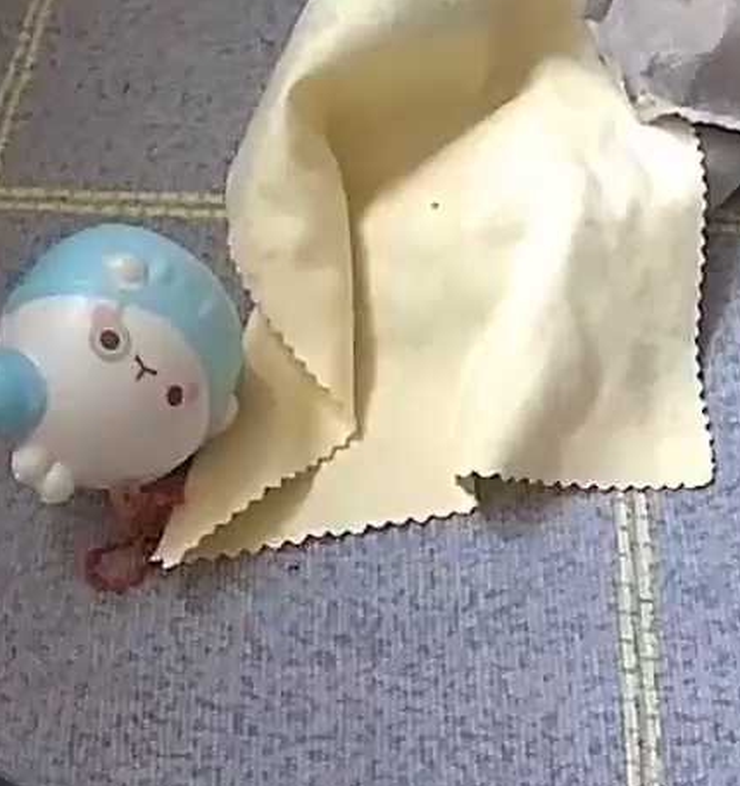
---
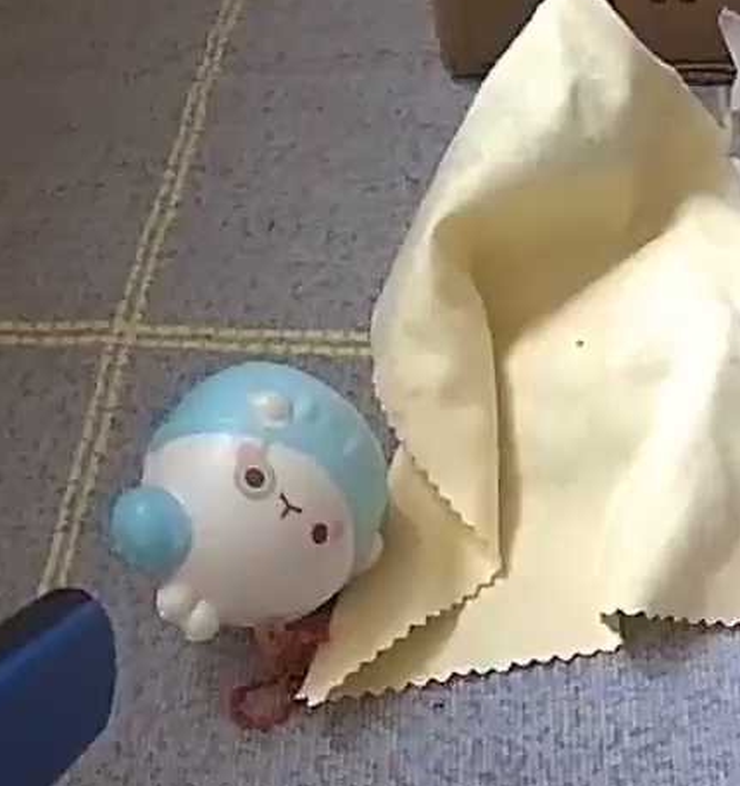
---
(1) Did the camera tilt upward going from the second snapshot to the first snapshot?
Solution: No
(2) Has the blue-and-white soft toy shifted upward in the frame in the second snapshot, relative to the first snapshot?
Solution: No
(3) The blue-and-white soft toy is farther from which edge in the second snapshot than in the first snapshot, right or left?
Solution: Left
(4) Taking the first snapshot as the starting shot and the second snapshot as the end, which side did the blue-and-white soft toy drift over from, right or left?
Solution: Left
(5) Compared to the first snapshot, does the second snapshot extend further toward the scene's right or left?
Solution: Left
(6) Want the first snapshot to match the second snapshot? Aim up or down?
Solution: Up
